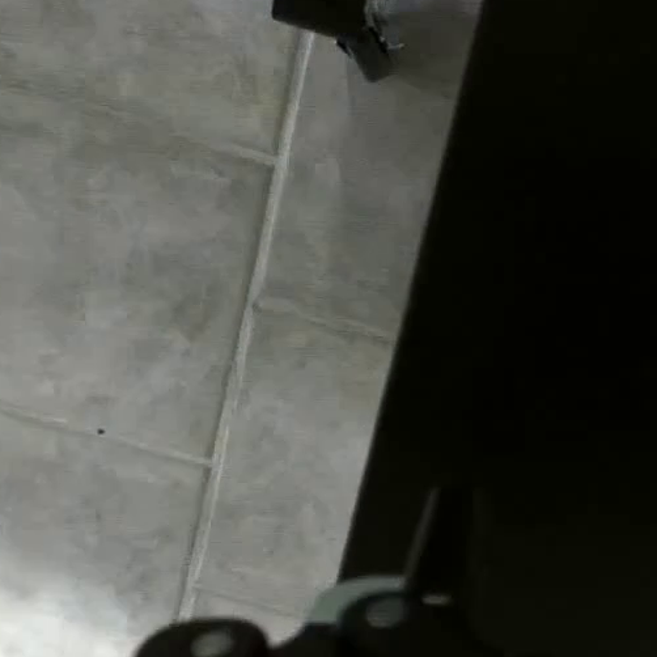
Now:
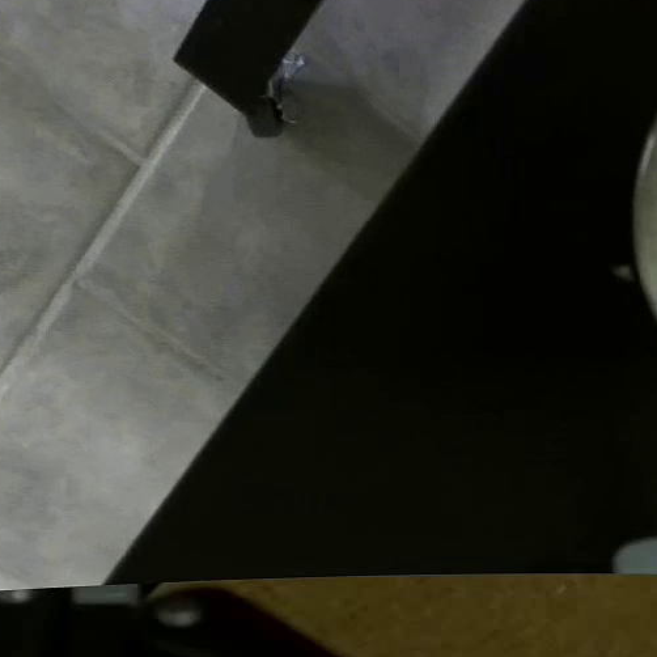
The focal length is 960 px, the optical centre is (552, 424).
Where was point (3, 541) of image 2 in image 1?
[276, 585]
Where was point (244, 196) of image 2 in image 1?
[378, 155]
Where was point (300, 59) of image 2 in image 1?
out of view
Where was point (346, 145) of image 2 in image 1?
[456, 61]
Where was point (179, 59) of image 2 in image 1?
[276, 16]
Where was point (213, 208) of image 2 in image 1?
[355, 178]
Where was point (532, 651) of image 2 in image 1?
on the gripper
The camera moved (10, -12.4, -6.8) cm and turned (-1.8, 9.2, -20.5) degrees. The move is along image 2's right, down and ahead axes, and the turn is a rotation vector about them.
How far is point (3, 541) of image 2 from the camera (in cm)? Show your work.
Match in image 1: (276, 585)
Lens distortion: small
With the camera's turn undone = (276, 585) rotated by (1.8, -9.2, 20.5) degrees = (67, 423)
Shift in y = 423 - 541 = -118 px
Pixels from centre = 423 - 424 = -1 px
Depth = (focal length × move down - pixels from centre × move ahead) / shift = (960 × (-12.4) - (-1) × (-6.8)) / (-118) = (-11904 - 6.8) / (-118) = -11910.8 / (-118) = 100.9 cm
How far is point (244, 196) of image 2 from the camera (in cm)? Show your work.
Match in image 1: (378, 155)
Lens distortion: small
With the camera's turn undone = (378, 155) rotated by (1.8, -9.2, 20.5) degrees = (331, 39)
Shift in y = 39 - 196 = -157 px
Pixels from centre = 39 - 424 = -385 px
Depth = (focal length × move down - pixels from centre × move ahead) / shift = (960 × (-12.4) - (-385) × (-6.8)) / (-157) = (-11904 - 2618) / (-157) = -14522 / (-157) = 92.5 cm
